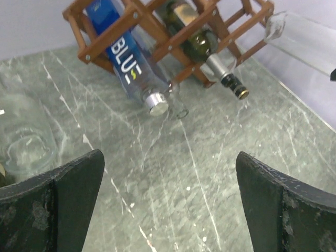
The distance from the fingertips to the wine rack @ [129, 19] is 11.2 inches.
